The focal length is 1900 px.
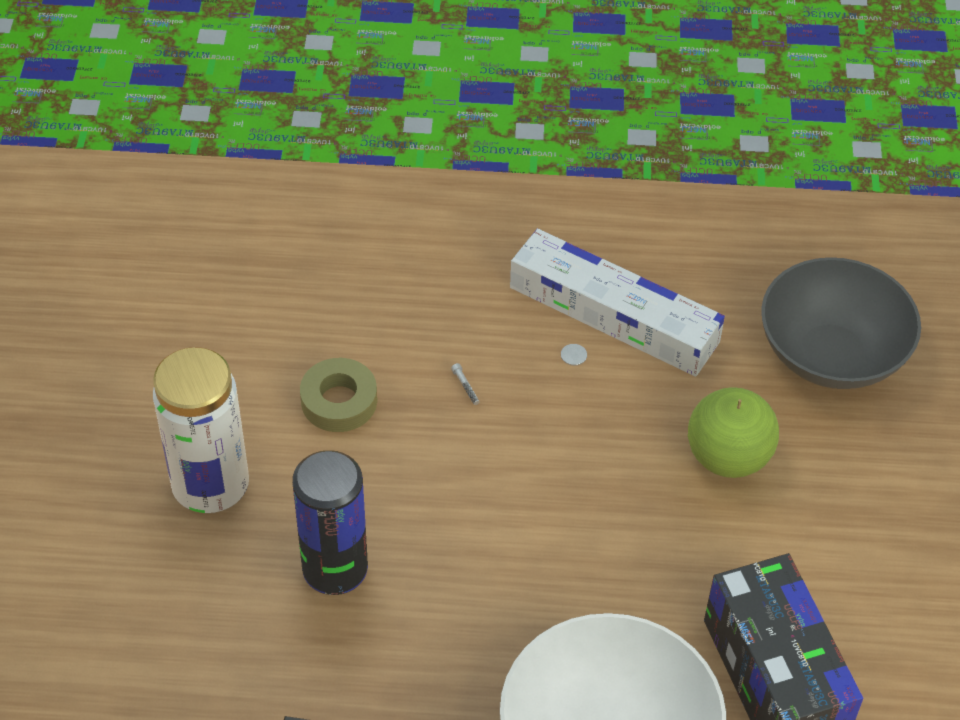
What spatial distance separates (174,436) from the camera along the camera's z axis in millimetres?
1478

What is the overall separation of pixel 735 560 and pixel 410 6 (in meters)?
1.514

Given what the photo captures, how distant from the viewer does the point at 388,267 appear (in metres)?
1.730

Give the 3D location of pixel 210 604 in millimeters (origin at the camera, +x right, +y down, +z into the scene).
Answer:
(-215, 195, 1512)

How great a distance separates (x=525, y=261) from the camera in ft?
5.532

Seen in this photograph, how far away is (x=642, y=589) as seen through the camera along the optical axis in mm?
1527

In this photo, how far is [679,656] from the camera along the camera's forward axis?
57.10 inches

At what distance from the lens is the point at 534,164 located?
2657 mm

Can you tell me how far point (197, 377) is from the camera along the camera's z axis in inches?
57.61

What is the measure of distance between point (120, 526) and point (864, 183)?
142.2 cm

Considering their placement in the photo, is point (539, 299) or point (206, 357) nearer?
point (206, 357)

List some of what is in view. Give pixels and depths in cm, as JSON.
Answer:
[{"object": "jar", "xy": [201, 429], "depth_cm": 146.6}, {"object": "bowl", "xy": [840, 322], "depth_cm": 169.3}]

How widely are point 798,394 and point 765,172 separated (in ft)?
3.458

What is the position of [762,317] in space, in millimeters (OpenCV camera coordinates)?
(244, -37, 1640)

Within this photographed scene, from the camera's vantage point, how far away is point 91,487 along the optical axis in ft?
5.179

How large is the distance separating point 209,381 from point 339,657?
0.239m

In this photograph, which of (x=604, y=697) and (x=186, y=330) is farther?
(x=186, y=330)

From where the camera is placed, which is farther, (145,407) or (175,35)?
(175,35)
